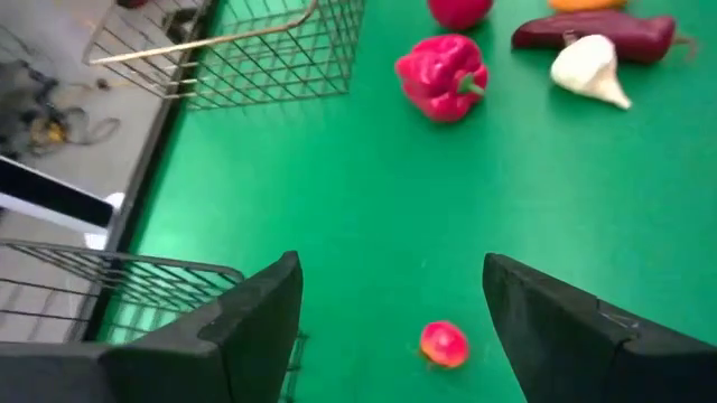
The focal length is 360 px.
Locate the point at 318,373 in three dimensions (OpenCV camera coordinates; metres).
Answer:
(-0.035, 0.139, 0.298)

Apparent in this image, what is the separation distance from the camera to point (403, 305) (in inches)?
11.69

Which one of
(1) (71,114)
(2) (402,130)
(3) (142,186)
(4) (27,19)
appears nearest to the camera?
(2) (402,130)

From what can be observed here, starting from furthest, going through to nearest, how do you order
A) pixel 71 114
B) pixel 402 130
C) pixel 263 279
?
pixel 71 114
pixel 402 130
pixel 263 279

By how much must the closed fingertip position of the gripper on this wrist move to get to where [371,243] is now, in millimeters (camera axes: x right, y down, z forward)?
(-1, 16, 218)

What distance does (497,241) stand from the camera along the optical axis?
29.2 centimetres

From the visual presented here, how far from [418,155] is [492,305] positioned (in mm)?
259

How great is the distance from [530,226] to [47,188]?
170.2 centimetres

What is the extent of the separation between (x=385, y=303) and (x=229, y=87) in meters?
0.357

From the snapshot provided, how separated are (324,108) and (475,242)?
226mm

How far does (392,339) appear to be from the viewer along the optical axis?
0.950 ft

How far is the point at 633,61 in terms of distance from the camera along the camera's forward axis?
0.310 metres

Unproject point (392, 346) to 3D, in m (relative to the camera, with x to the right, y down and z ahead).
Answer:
(0.025, 0.112, 0.288)

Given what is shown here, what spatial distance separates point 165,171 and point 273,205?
180 millimetres

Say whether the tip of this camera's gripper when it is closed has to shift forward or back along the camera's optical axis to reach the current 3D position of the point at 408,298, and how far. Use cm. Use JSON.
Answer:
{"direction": "forward", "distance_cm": 18.8}

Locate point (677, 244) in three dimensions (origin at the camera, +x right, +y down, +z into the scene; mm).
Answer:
(221, 28, 251)

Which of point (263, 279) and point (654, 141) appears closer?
point (263, 279)

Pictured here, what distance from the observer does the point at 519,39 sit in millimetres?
350

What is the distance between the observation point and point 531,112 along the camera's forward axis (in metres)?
0.326

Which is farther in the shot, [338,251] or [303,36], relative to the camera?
[303,36]

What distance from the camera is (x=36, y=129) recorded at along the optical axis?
2328mm

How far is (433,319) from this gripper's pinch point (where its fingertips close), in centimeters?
19.5

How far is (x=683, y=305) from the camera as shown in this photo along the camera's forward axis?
237 mm

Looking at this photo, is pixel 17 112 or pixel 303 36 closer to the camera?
pixel 303 36

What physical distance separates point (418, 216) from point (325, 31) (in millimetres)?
280

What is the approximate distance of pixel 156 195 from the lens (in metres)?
0.447

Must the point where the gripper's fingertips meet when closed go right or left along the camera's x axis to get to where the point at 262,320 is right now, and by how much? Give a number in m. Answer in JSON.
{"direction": "left", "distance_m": 0.030}
